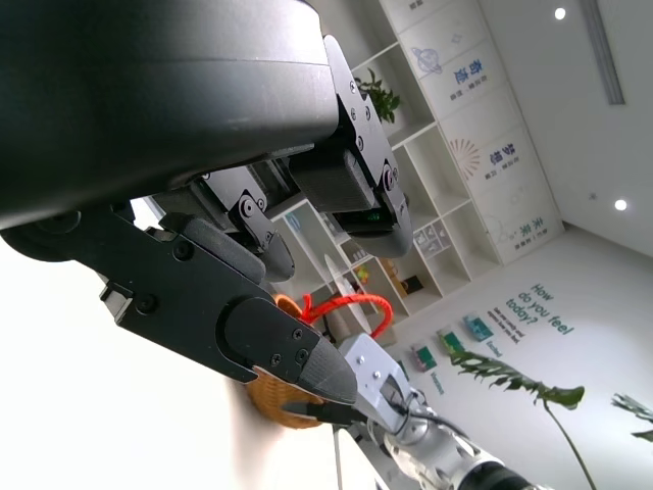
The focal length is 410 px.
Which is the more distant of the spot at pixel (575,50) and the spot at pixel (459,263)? spot at pixel (459,263)
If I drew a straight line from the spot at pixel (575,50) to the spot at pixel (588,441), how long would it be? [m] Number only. 2.3
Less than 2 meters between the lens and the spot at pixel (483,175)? no
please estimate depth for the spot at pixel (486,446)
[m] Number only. 2.6
